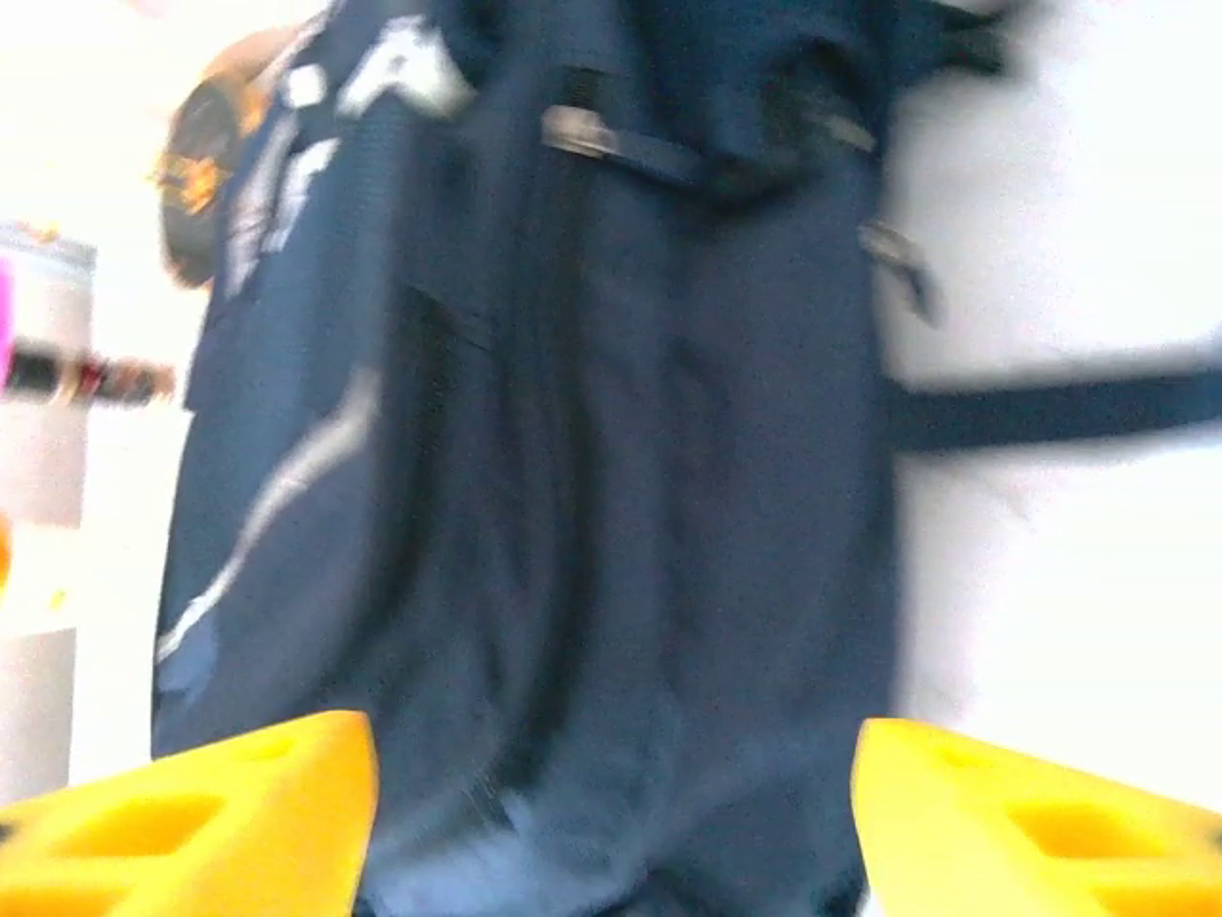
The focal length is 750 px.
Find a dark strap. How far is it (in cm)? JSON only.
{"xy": [1053, 411], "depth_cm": 21.7}
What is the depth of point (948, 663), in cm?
22.8
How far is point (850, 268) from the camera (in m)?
0.185
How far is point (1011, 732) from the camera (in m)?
0.216
